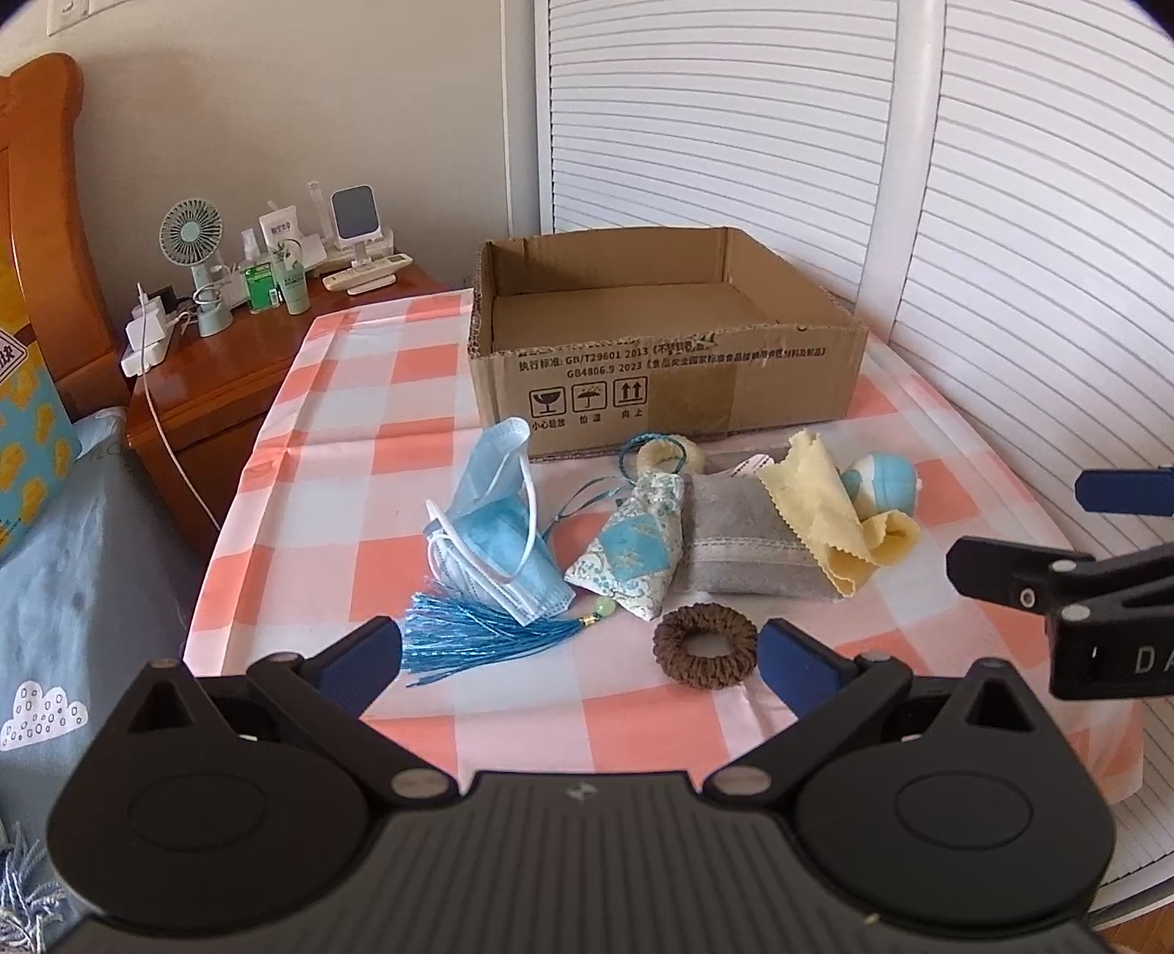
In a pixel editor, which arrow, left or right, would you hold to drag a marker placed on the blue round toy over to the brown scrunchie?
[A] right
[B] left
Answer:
B
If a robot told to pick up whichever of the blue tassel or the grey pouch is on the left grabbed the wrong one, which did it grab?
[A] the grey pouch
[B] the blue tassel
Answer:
A
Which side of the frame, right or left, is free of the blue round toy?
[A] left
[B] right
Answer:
A
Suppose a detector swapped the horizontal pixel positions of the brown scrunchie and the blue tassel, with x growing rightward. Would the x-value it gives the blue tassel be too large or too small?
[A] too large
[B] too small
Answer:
A
